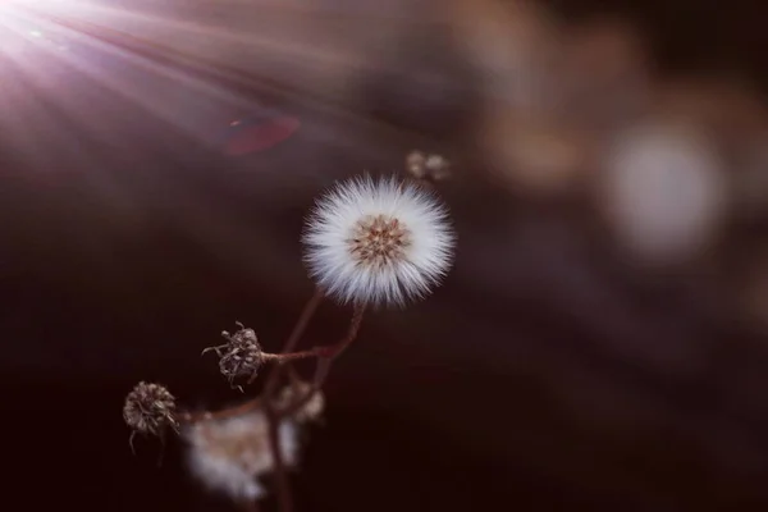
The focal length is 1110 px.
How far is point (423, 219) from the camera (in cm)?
17.3
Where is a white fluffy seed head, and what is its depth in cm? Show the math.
Location: (378, 241)
Endpoints: (304, 243), (455, 240)
Span in the image = sqrt((455 - 304)^2 + (243 - 240)^2) = 151 px
Real span: about 2.3 cm
Depth = focal length * real span / span in the image = 1110 * 2.3 / 151 = 16.9 cm
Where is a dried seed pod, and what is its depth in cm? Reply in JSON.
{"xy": [240, 355], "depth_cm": 15.4}
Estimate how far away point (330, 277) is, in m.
0.17
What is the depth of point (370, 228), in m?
0.17
